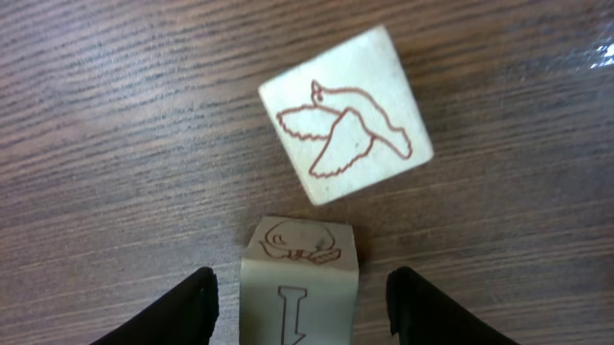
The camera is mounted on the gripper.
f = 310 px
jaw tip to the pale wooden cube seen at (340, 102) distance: 5.8 centimetres
